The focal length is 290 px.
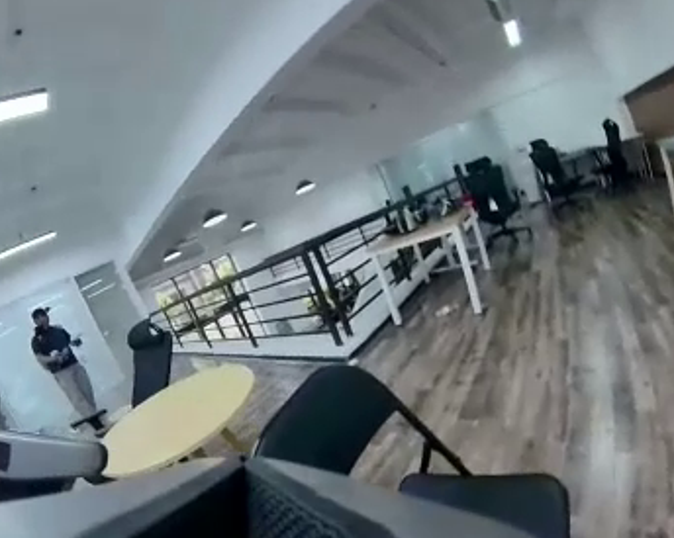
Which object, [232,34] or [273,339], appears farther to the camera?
[273,339]

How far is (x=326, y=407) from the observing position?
1.765 feet

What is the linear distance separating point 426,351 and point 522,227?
2921 mm

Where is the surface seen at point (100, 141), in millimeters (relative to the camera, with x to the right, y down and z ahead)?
(-3070, -1897, 3096)

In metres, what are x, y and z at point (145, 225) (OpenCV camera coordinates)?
(-2.759, -0.721, 3.759)

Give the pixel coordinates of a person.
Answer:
(59, 358)

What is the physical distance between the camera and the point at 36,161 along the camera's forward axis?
8.364ft

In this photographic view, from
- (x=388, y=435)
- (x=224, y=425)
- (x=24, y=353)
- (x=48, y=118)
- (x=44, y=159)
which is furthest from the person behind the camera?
(x=24, y=353)

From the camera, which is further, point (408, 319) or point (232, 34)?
point (408, 319)

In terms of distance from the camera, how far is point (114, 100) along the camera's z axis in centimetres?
258.0

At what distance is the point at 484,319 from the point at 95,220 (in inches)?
234.76

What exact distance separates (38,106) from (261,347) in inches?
122.40

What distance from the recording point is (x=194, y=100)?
2.343 metres

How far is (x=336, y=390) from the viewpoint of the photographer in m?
0.577

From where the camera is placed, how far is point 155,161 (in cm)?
305.2

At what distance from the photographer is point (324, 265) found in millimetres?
2484

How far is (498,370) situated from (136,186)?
460.3 centimetres

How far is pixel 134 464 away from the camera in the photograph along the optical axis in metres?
0.506
